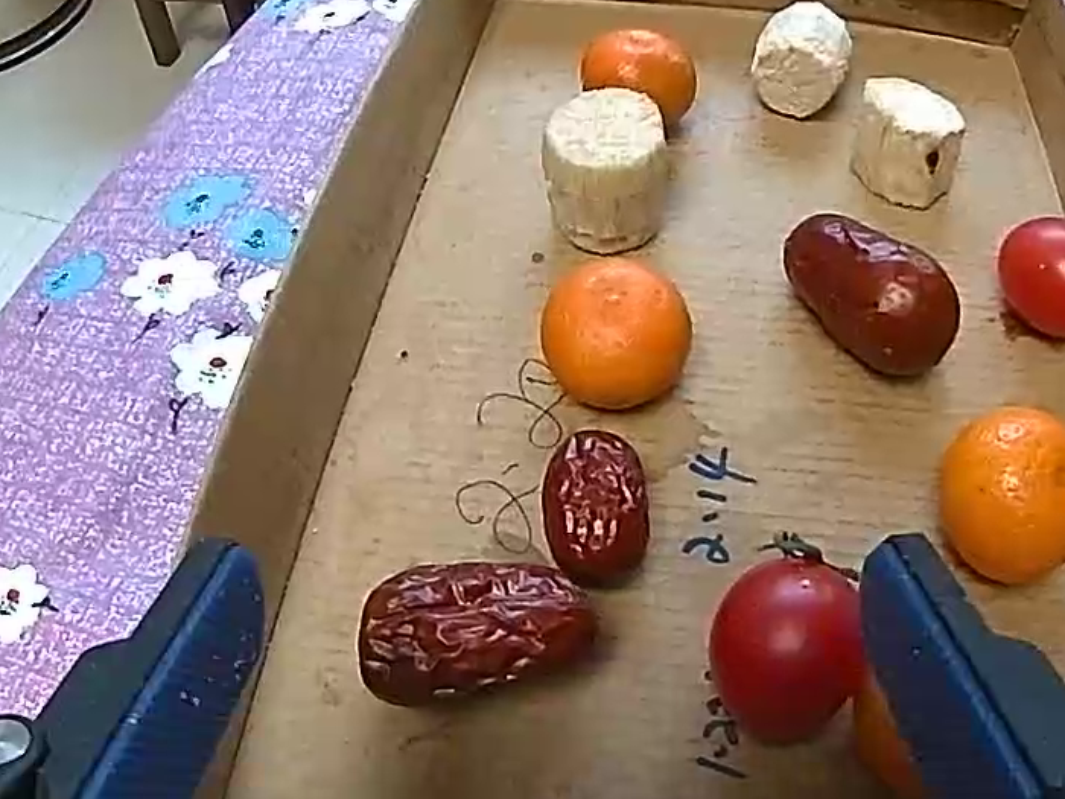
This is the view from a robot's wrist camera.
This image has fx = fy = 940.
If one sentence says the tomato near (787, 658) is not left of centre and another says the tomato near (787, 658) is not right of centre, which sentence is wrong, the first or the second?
the second
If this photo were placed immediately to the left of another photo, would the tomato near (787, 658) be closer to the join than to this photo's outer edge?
yes
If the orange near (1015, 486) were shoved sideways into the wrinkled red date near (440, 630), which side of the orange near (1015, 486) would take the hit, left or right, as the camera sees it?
left
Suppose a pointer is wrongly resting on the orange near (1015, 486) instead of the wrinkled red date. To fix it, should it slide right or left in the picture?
left
